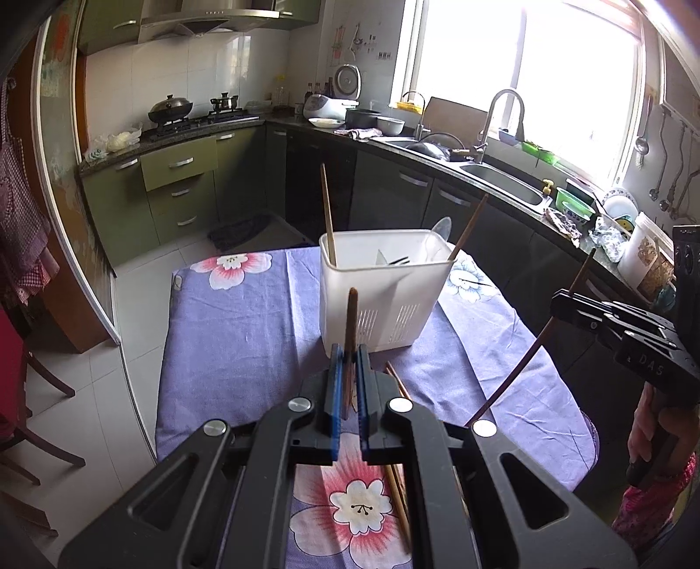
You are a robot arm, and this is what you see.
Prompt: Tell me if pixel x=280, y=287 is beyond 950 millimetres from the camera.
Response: No

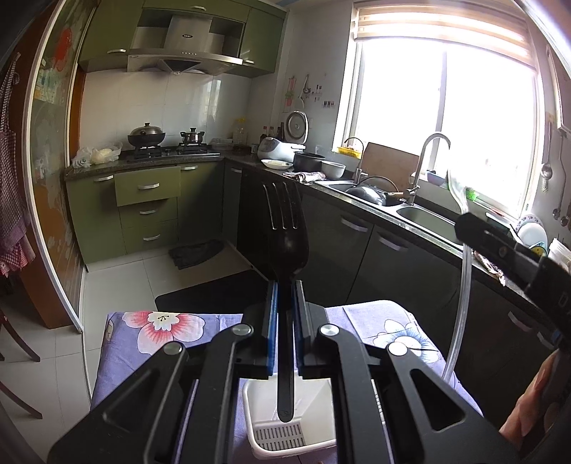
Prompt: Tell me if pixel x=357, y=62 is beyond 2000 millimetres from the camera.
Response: No

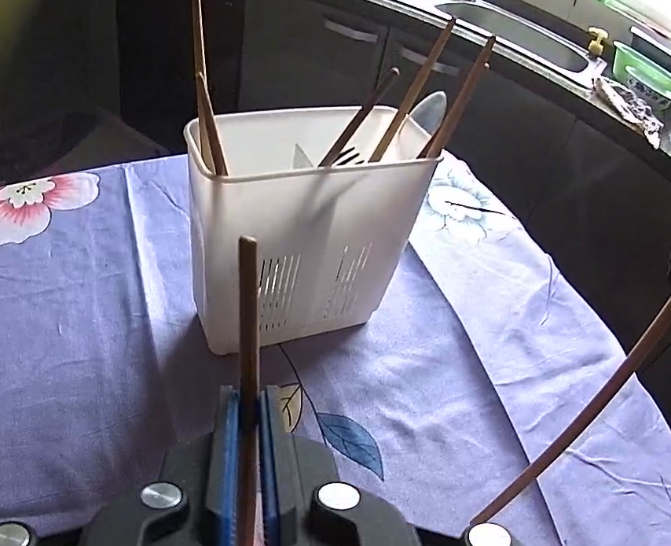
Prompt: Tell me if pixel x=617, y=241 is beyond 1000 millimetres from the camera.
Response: No

